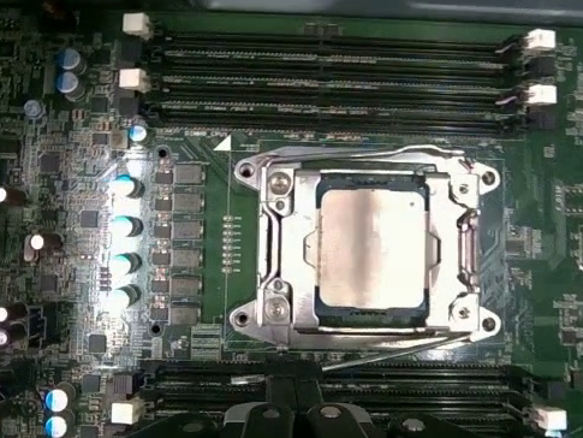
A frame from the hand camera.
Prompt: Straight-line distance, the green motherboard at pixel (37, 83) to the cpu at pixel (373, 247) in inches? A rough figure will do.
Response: 6in

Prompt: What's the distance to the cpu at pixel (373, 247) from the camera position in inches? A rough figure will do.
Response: 7in

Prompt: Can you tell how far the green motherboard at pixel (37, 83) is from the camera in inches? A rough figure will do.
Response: 7in

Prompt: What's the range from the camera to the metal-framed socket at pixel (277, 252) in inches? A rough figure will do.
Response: 7in

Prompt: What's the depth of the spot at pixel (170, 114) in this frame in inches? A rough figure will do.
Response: 7in

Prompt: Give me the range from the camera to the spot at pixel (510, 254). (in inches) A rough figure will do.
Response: 8in

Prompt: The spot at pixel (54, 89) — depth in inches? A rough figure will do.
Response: 7in

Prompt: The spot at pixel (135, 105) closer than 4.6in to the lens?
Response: Nope

